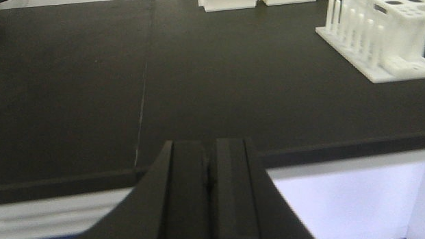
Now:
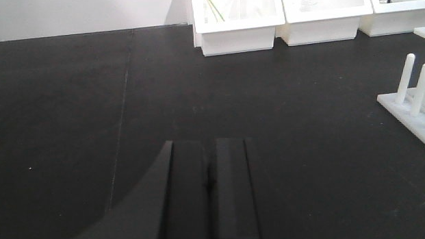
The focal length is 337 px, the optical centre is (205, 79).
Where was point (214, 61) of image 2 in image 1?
[213, 15]
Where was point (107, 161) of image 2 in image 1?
[143, 59]
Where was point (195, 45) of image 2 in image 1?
[199, 5]
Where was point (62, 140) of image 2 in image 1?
[113, 51]
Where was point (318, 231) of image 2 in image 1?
[259, 80]
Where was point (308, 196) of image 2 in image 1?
[258, 69]
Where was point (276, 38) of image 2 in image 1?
[258, 1]
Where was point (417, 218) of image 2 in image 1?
[315, 75]
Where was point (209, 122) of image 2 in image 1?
[205, 43]
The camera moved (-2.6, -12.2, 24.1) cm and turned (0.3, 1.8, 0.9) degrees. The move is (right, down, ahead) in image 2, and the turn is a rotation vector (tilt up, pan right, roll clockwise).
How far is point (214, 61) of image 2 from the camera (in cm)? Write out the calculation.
Same point in image 1: (213, 15)
Lens distortion: small
Corrected for the turn = (213, 15) rotated by (-0.3, -1.8, -0.9) degrees = (201, 17)
Shift in y = 17 - 61 = -44 px
Pixels from centre = 17 - 79 = -62 px
Depth = (focal length × move down - pixels from centre × move ahead) / shift = (337 × (-12.2) - (-62) × 24.1) / (-44) = (-4111.4 - (-1494.2)) / (-44) = -2617.2 / (-44) = 59.5 cm
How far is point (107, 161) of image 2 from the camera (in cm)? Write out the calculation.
Same point in image 1: (143, 59)
Lens distortion: small
Corrected for the turn = (143, 59) rotated by (-0.3, -1.8, -0.9) degrees = (132, 62)
Shift in y = 62 - 161 = -99 px
Pixels from centre = 62 - 79 = -17 px
Depth = (focal length × move down - pixels from centre × move ahead) / shift = (337 × (-12.2) - (-17) × 24.1) / (-99) = (-4111.4 - (-409.7)) / (-99) = -3701.7 / (-99) = 37.4 cm
